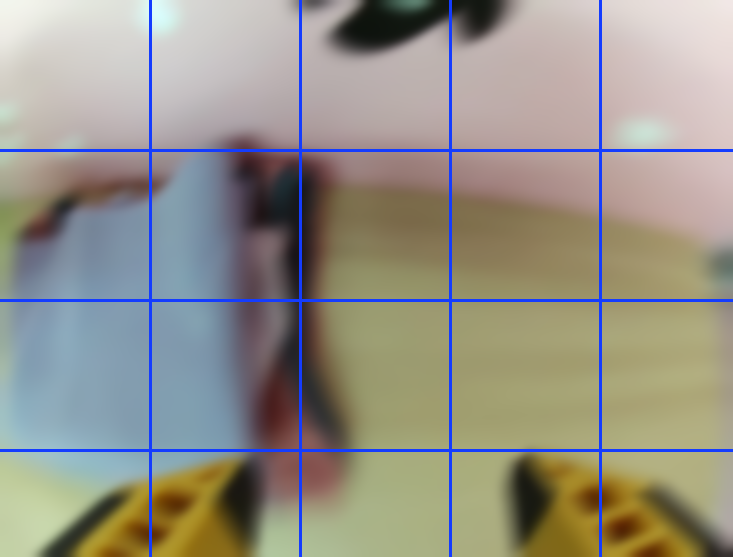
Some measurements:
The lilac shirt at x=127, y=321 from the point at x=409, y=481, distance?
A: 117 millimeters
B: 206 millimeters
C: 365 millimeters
B
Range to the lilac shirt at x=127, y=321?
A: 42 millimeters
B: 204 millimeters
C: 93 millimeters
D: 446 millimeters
B
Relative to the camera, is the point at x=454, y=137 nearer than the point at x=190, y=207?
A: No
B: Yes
A
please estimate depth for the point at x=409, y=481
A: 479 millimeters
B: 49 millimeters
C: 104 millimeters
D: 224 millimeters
D
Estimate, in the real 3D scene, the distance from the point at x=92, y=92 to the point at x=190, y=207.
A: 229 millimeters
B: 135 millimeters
B
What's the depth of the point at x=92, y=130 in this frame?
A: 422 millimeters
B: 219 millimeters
B
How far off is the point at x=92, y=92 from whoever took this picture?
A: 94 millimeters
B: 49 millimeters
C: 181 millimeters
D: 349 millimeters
C
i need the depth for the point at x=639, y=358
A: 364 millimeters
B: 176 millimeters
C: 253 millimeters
C
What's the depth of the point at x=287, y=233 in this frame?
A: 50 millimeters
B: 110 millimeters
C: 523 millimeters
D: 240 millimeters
D
